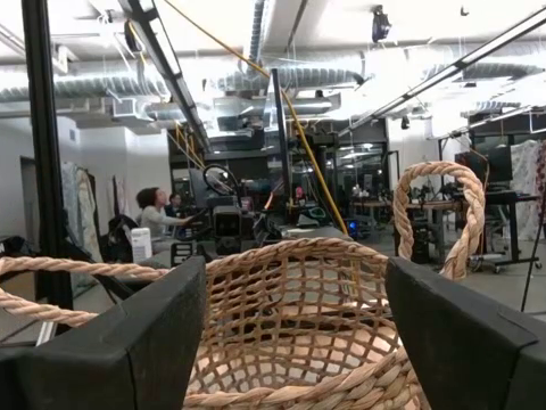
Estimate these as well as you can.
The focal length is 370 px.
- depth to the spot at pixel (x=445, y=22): 4113 millimeters
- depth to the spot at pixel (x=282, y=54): 4645 millimeters
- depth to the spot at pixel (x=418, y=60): 4595 millimeters
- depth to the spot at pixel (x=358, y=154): 5604 millimeters
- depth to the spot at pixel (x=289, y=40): 4405 millimeters
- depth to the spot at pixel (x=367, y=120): 5453 millimeters
